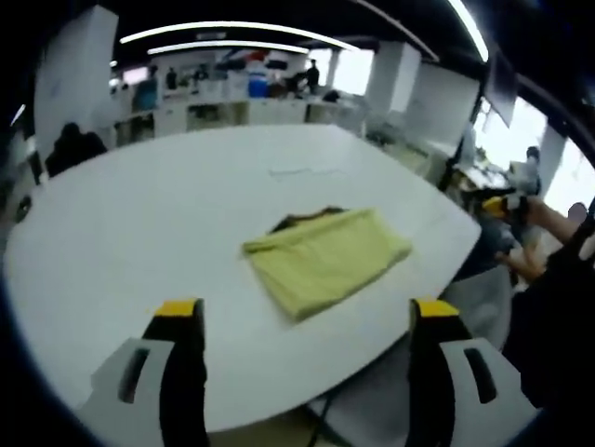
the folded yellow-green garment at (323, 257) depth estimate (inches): 16
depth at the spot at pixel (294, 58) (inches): 170
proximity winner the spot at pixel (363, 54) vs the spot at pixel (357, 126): spot at pixel (357, 126)
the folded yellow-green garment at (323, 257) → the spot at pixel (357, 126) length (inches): 102
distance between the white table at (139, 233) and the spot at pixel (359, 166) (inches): 32
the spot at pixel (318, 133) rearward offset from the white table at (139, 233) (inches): 29
